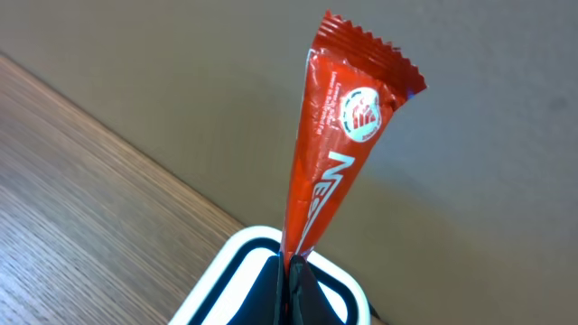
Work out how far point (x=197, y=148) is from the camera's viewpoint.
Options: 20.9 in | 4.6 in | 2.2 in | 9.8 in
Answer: 9.8 in
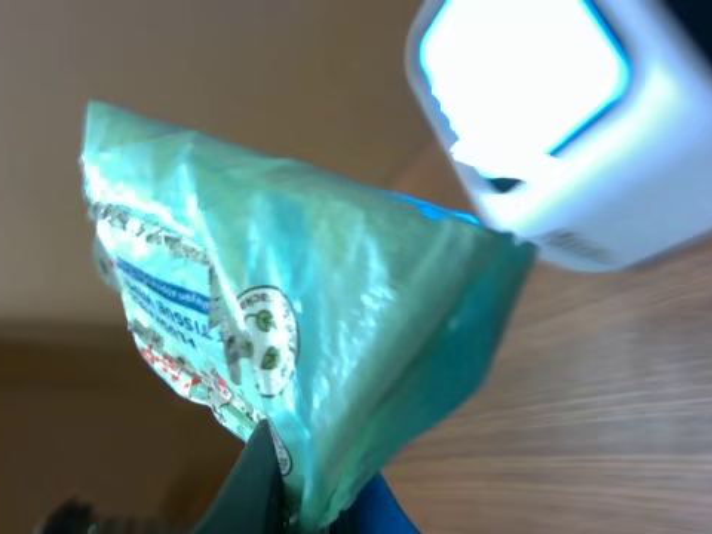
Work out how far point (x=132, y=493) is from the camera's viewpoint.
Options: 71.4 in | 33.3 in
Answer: 33.3 in
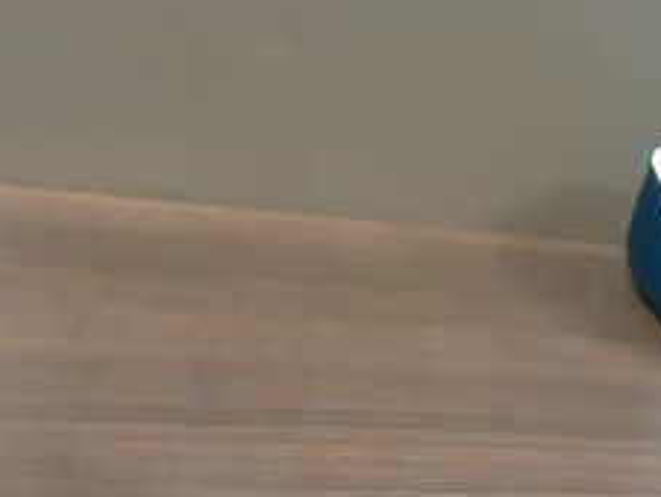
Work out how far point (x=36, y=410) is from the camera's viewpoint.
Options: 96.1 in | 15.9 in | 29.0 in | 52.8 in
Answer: 15.9 in
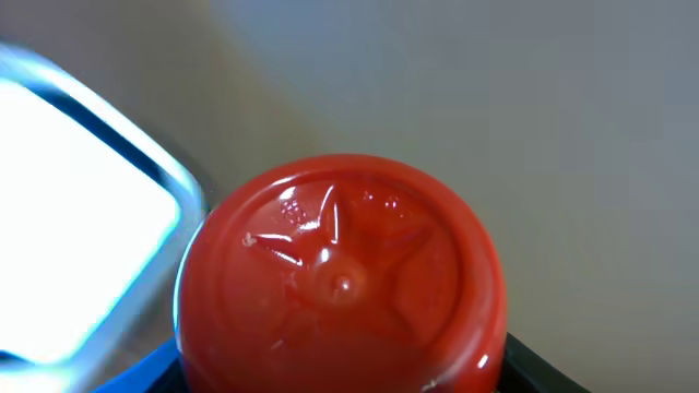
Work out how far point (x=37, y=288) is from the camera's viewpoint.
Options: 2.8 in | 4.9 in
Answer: 4.9 in
